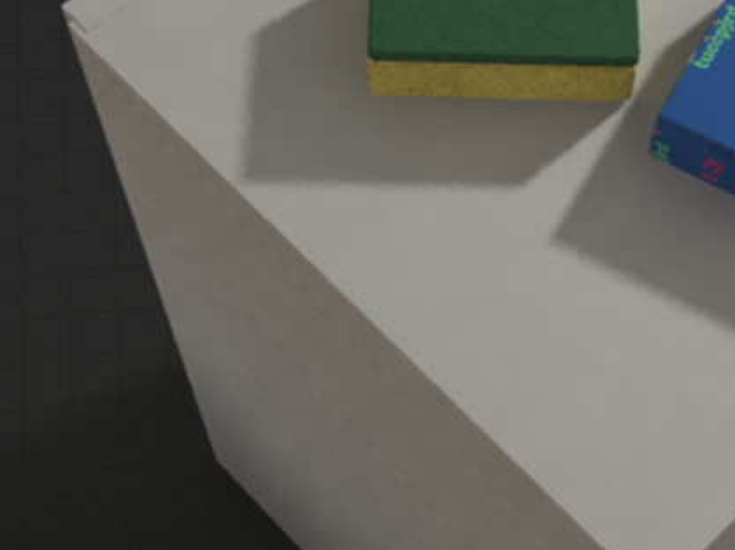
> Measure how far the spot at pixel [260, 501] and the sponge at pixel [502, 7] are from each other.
Just about 51.6 cm.
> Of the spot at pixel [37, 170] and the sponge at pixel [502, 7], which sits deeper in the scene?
the spot at pixel [37, 170]
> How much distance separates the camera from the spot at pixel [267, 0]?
Estimated at 62.9 cm.
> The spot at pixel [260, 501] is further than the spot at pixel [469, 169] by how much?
The spot at pixel [260, 501] is 43.7 cm farther back.
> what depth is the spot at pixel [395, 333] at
That's 56.5 cm.
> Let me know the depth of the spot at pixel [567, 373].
Roughly 55.6 cm.
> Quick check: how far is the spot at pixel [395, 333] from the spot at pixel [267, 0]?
Looks like 14.9 cm.
